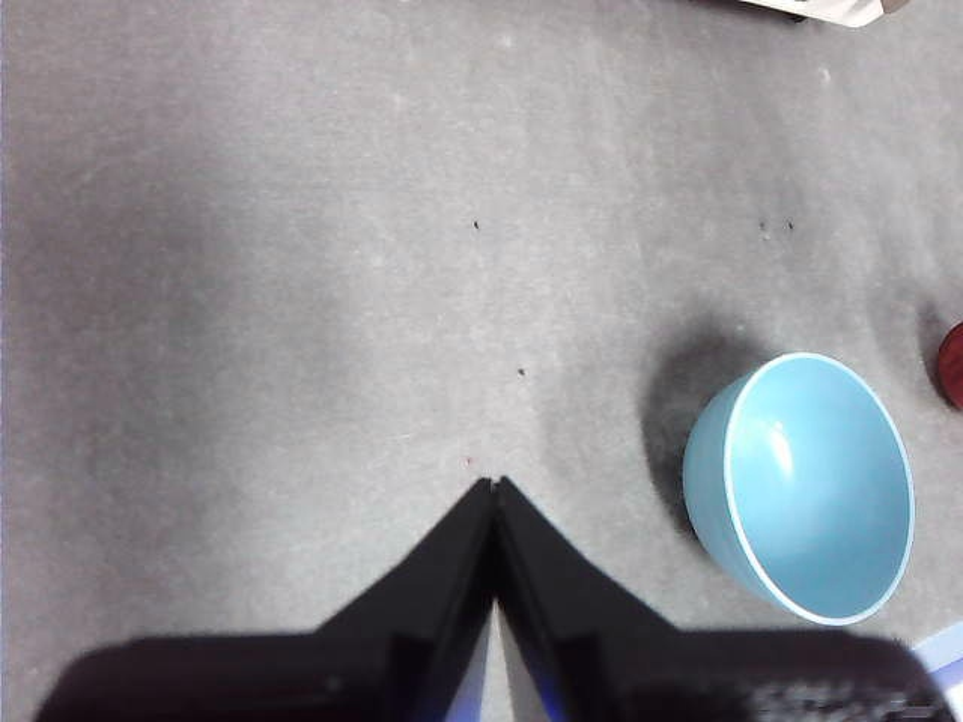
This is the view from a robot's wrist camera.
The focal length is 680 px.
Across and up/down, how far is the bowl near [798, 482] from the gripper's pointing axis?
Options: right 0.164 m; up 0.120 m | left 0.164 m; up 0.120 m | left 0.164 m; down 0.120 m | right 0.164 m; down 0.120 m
right 0.164 m; down 0.120 m
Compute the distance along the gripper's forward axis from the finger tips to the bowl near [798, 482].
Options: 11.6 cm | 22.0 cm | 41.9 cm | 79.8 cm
22.0 cm
